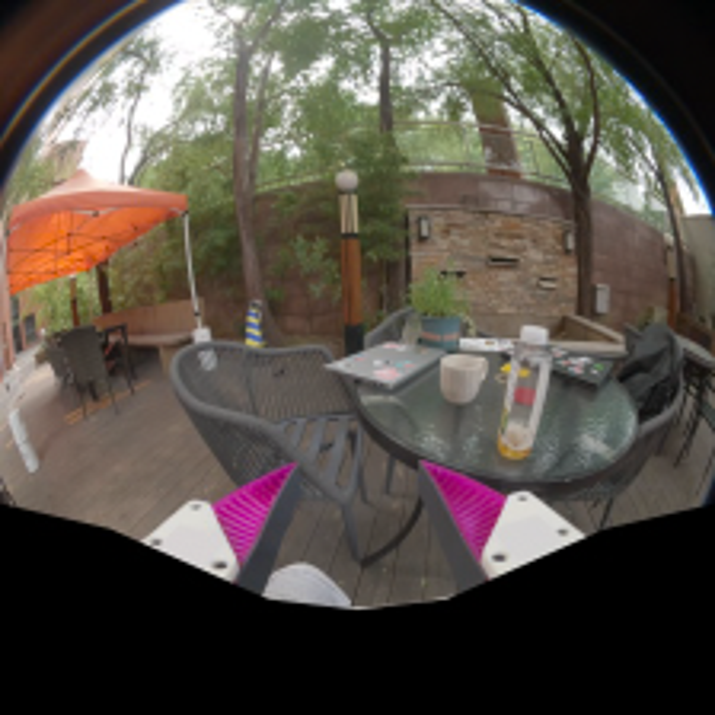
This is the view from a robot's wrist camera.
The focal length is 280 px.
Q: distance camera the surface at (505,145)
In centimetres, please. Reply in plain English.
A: Relative to the camera, the surface at (505,145) sits at a depth of 249.6 centimetres.
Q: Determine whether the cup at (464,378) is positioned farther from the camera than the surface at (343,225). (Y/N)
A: N
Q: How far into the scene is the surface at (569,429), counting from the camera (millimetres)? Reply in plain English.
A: The z-distance from the camera to the surface at (569,429) is 410 millimetres.
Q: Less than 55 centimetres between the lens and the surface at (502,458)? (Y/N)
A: Y
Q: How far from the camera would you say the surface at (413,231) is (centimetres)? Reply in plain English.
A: The camera sees the surface at (413,231) at a depth of 316.8 centimetres.
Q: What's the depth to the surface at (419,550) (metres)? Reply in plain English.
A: In this image, the depth of the surface at (419,550) is roughly 1.010 metres.
